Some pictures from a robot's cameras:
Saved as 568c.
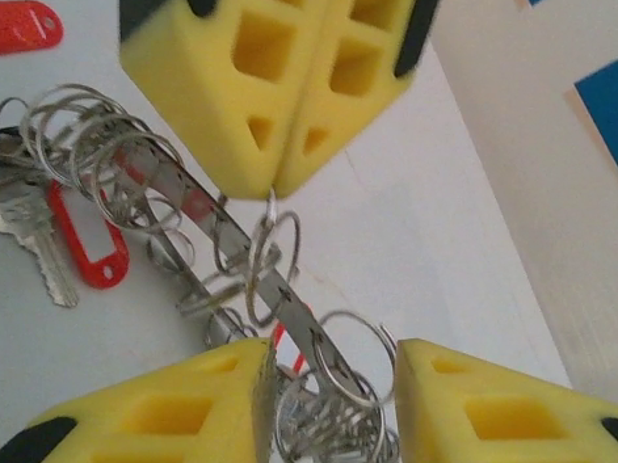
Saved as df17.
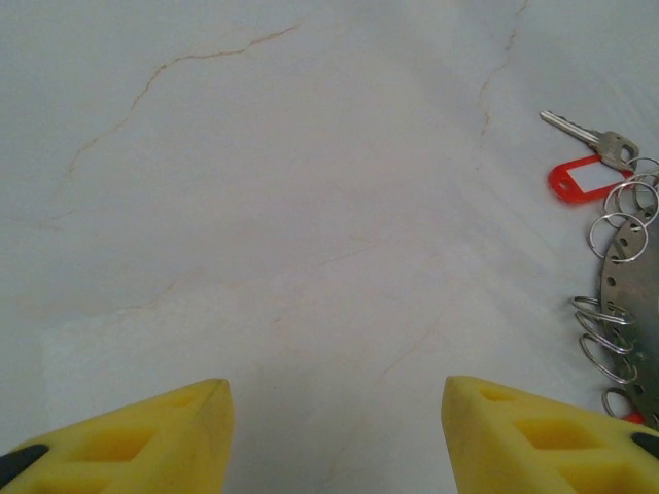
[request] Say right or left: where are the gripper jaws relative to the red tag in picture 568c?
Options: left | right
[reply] right
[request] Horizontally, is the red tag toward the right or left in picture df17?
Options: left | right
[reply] right
